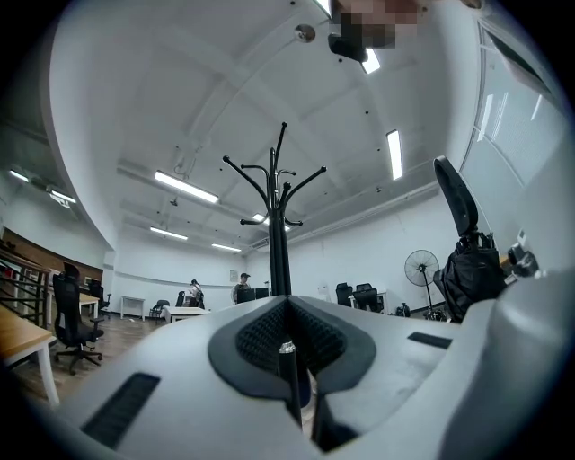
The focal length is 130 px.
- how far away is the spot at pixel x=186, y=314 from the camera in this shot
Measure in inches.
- Approximately 70 in.
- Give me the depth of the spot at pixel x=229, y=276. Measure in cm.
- It's roughly 613 cm from the lens.
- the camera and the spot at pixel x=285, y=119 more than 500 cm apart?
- no
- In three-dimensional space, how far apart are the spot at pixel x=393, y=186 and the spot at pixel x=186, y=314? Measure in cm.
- ~579 cm
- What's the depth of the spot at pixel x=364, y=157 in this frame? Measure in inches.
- Somewhere near 116 in.
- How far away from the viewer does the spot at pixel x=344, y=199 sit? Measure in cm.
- 431 cm.
